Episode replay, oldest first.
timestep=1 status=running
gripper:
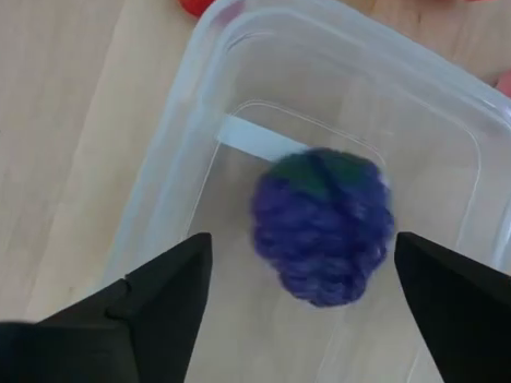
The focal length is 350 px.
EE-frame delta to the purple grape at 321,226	Right by 0.006 m, up by 0.003 m, forward by 0.012 m.
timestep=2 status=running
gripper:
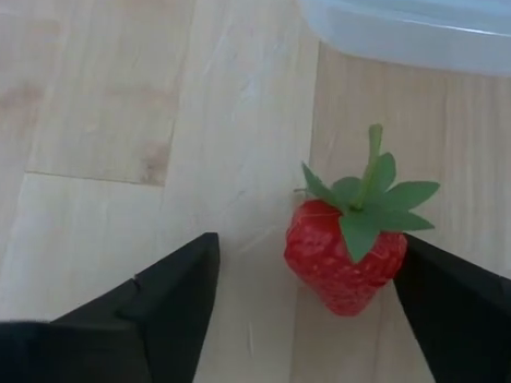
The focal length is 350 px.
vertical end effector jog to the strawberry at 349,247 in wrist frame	Up by 0.015 m.
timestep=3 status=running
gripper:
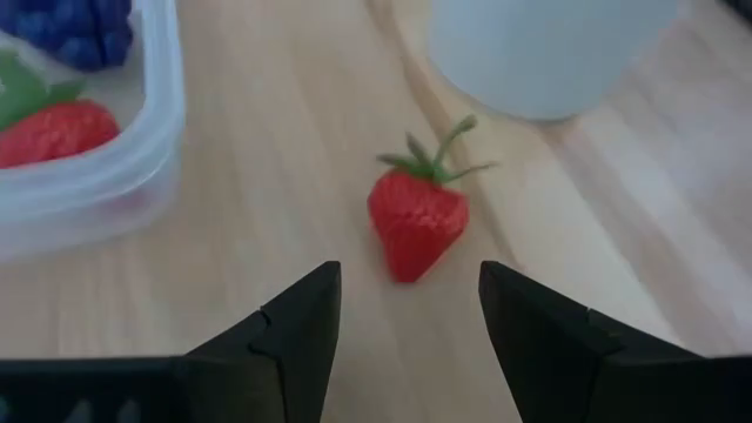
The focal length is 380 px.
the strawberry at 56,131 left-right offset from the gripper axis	Left by 0.101 m.
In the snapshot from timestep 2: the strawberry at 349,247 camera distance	0.081 m.
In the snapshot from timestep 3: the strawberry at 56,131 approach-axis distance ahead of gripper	0.011 m.
